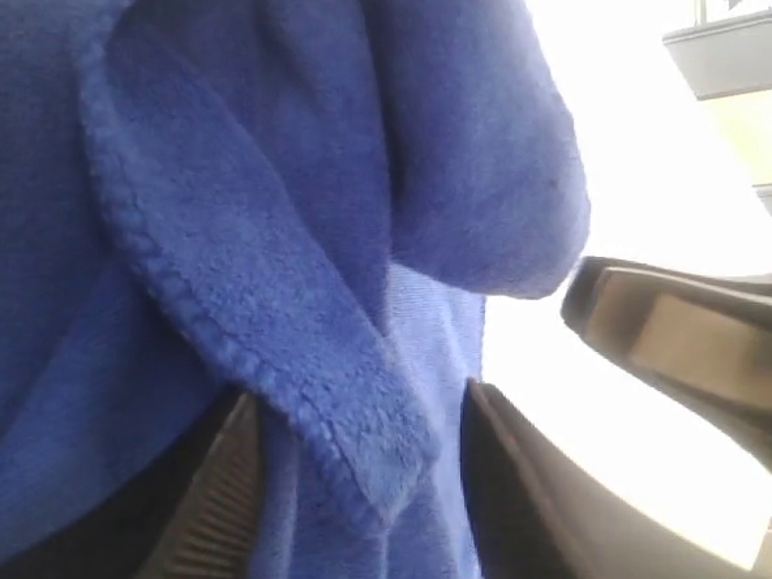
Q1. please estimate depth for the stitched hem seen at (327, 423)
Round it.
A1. ~12 cm

